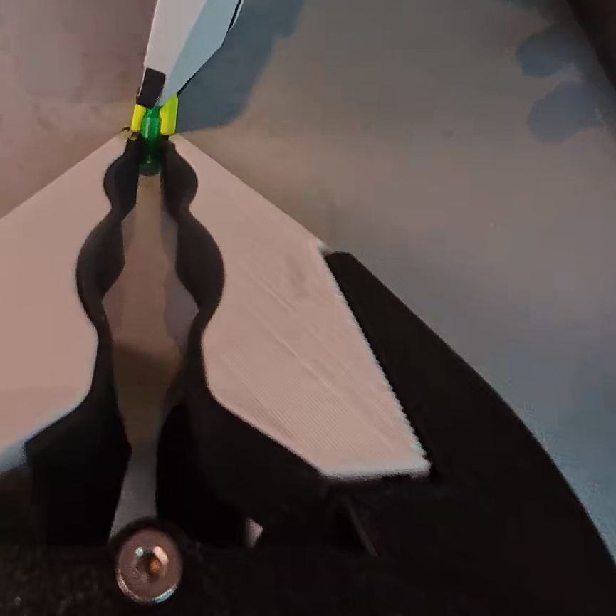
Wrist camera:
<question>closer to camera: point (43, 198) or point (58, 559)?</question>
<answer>Point (58, 559) is closer to the camera.</answer>
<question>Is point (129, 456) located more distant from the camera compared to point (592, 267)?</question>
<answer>No.</answer>
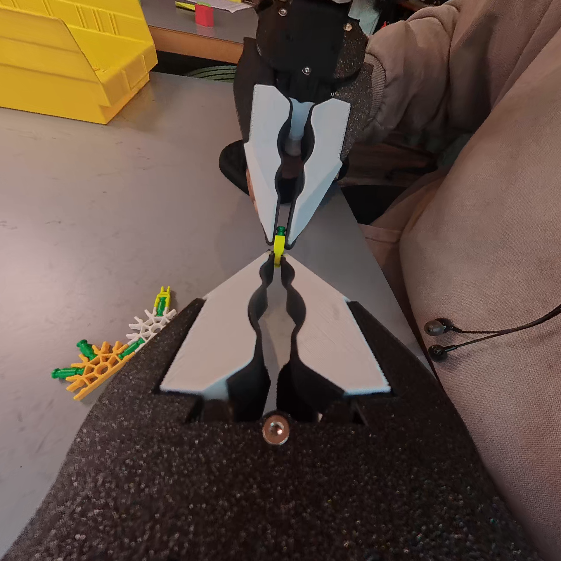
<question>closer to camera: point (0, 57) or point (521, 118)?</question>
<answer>Point (521, 118) is closer to the camera.</answer>
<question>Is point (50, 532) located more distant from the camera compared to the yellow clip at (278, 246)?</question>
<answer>No.</answer>
